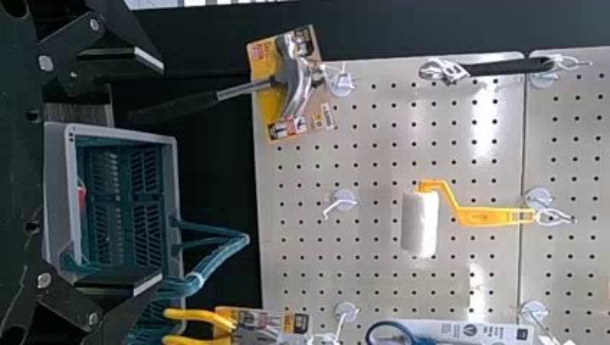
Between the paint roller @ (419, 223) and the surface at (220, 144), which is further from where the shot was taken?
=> the surface at (220, 144)
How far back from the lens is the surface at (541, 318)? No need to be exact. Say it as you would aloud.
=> fifty-one centimetres
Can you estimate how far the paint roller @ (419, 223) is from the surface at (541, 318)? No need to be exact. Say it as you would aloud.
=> thirty-one centimetres
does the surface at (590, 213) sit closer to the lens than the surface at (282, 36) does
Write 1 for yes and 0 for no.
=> 0
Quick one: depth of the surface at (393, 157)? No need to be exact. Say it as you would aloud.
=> fifty centimetres
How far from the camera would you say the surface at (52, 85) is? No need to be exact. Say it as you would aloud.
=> forty-six centimetres
